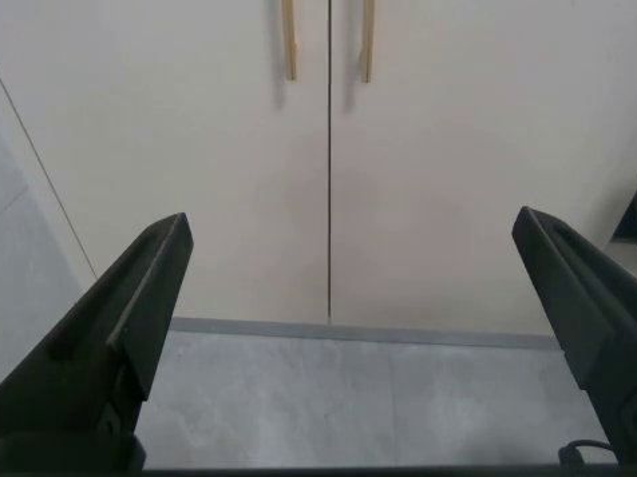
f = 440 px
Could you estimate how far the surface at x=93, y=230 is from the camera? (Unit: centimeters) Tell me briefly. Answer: About 65.5 cm from the camera.
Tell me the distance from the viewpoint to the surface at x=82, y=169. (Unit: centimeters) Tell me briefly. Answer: 58.4 cm, roughly.
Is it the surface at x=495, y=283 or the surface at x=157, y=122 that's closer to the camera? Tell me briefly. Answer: Pretty sure it's the surface at x=157, y=122.
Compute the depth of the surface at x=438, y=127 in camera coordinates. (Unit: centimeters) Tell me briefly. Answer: Roughly 50.6 cm.
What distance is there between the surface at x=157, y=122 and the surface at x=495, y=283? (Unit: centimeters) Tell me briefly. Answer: Around 53.3 cm, point to point.
